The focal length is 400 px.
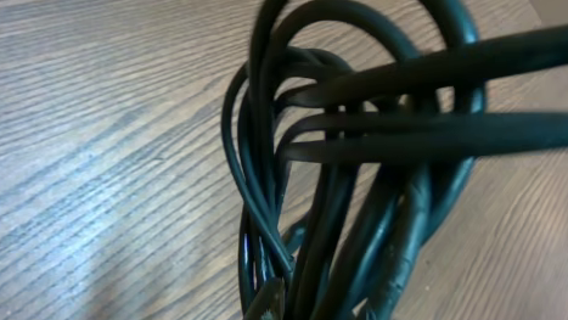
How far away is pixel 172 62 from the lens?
0.313m

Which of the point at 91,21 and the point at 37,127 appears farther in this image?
the point at 91,21

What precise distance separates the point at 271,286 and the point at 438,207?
4.0cm

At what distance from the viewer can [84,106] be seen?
27.1 centimetres

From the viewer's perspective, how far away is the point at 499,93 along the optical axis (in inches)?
21.91

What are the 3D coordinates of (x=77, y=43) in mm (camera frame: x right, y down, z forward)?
(-143, -81, 282)

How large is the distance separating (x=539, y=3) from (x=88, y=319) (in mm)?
873

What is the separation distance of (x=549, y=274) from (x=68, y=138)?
0.545 metres

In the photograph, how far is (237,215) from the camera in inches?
11.76

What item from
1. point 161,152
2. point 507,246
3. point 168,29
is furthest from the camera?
point 507,246

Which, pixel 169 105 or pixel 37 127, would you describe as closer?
pixel 37 127

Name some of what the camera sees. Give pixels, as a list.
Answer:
- cables [344, 161]

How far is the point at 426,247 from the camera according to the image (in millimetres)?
385

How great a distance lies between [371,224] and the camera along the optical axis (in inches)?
3.01

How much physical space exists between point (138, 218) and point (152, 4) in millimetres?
172

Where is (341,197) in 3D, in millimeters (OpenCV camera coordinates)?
(13, 9, 90)

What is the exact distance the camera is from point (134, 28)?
12.05 inches

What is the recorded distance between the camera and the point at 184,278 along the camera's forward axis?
267mm
